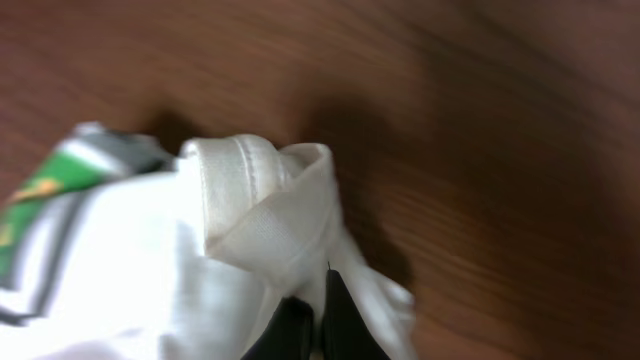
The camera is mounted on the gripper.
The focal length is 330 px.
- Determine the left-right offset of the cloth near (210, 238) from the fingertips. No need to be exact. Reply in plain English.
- 36 mm to the left or so.
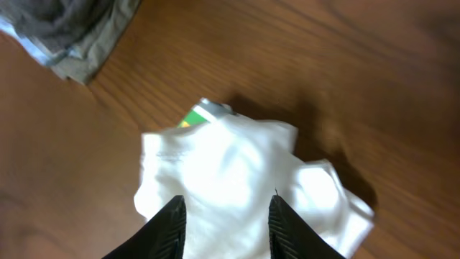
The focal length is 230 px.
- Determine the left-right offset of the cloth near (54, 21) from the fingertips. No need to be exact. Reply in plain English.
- 219 mm to the left or so.
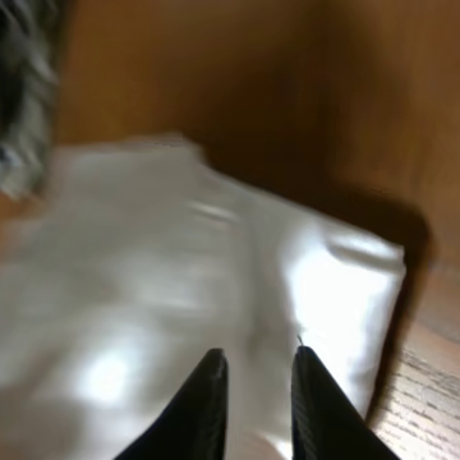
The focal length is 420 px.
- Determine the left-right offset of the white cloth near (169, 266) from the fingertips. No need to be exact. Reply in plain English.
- 43 mm to the left or so.
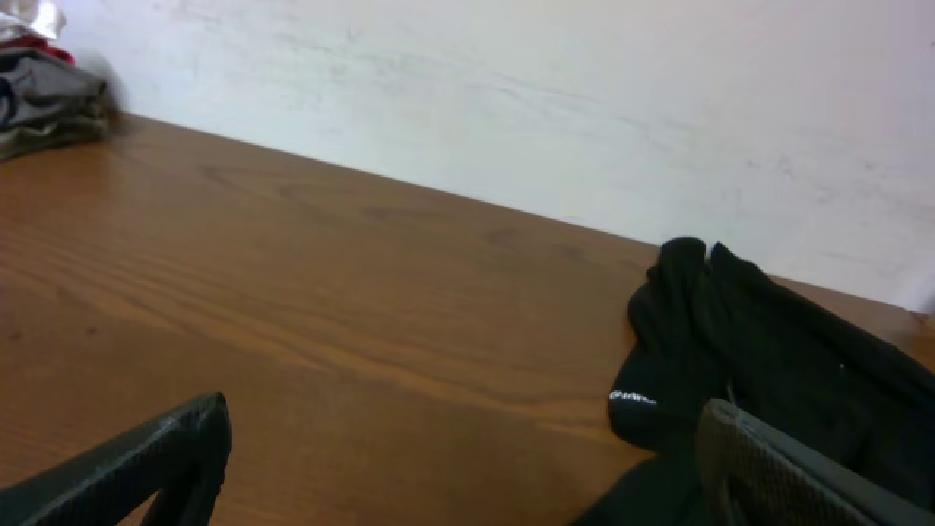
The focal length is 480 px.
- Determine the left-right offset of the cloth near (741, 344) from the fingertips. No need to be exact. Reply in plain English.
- 254 mm to the right or so.
